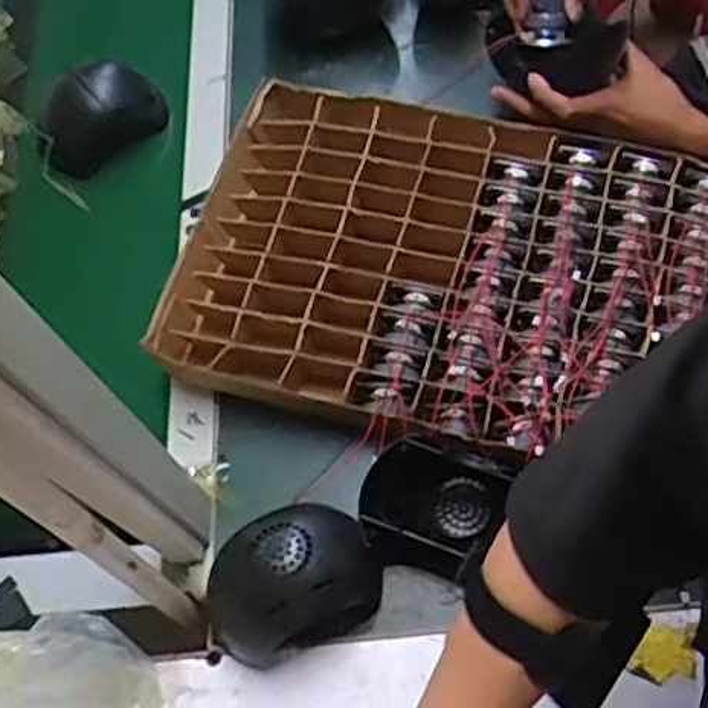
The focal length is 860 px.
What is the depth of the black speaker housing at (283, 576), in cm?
63.5
